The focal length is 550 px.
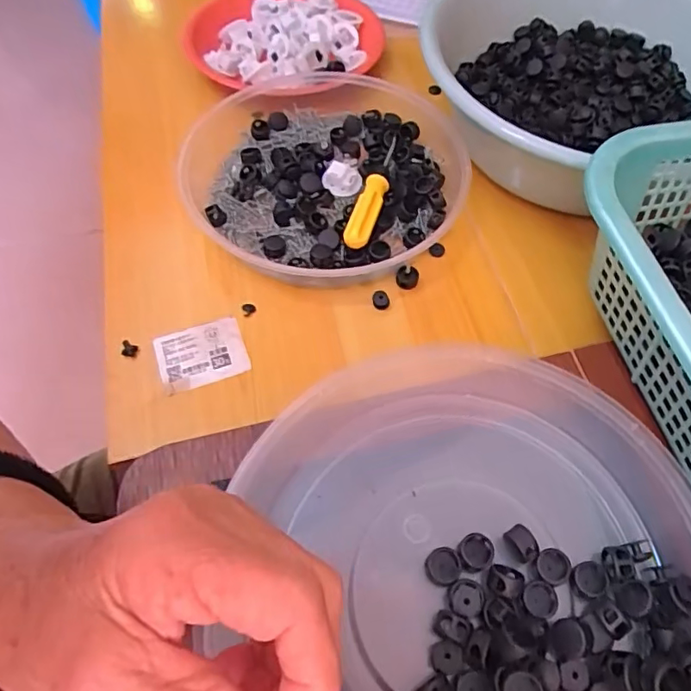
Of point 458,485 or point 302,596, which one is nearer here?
point 302,596

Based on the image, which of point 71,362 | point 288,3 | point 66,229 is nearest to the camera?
point 288,3

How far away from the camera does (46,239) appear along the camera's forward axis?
120.5 centimetres

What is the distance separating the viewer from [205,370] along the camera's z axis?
39.2cm

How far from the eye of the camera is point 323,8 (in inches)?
22.51

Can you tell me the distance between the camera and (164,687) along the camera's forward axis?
15.6cm

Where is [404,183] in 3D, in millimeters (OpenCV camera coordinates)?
(51, -137, 453)

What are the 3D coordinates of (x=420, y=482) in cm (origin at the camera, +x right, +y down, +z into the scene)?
(4.1, 7.4, 29.5)

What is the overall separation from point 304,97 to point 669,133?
0.32m

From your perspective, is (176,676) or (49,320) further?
(49,320)

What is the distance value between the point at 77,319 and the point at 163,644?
126.6cm

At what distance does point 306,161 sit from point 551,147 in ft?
0.67

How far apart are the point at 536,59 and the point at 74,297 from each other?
1.10 meters

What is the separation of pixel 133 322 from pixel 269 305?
130.4 cm

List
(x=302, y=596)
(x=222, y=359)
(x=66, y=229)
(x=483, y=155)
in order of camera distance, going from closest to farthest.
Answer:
(x=302, y=596) → (x=222, y=359) → (x=483, y=155) → (x=66, y=229)

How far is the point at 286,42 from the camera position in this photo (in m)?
0.55

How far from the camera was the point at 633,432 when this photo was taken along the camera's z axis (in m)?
0.27

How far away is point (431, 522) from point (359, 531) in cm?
3.8

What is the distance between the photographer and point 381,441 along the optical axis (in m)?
0.31

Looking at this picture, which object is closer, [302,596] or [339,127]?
[302,596]

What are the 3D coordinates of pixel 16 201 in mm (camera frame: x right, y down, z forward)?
(-690, -308, 1227)

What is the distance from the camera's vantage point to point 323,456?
299mm

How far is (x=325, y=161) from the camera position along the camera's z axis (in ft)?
1.55
